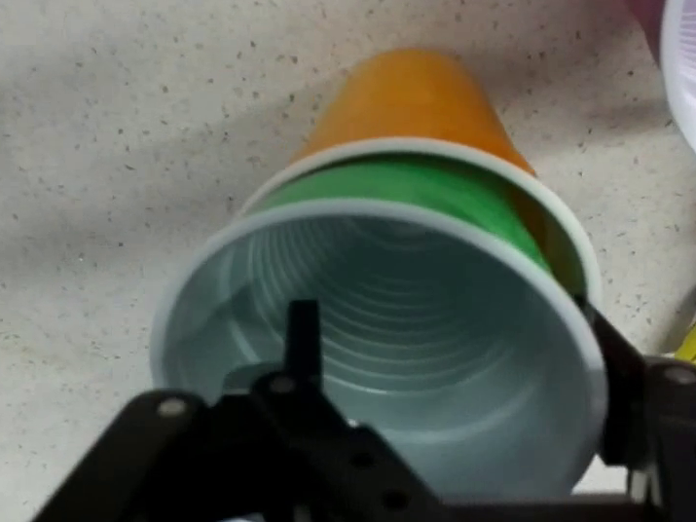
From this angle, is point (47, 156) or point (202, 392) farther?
point (47, 156)

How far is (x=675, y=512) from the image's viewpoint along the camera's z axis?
85 mm

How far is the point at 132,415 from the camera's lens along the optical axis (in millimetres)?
113

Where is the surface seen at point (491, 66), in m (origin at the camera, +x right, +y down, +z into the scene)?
(0.050, -0.069, 0.256)

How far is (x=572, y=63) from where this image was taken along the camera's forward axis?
256 millimetres

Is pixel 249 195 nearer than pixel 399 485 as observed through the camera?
No

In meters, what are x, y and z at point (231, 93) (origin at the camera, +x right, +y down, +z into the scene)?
(-0.043, -0.062, 0.262)

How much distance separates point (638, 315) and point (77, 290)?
246mm

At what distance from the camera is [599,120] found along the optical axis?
0.877 feet

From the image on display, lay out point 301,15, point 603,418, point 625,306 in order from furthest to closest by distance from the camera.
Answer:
point 625,306, point 301,15, point 603,418

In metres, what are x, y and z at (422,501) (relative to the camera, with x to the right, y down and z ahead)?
(0.009, 0.030, 0.088)

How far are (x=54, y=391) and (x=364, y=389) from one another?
8.40 inches

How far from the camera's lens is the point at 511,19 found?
0.812 feet

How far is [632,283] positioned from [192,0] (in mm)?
209

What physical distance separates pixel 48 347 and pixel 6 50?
0.465ft

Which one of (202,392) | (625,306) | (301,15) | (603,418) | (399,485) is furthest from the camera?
(625,306)

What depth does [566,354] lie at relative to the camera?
15.6 cm

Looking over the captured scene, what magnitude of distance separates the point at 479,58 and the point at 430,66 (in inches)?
1.13

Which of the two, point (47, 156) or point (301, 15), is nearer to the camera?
point (301, 15)

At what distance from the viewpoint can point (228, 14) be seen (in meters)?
0.246

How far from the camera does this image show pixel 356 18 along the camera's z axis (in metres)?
0.247

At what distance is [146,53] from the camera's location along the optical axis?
10.01 inches

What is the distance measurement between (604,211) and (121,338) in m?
0.218
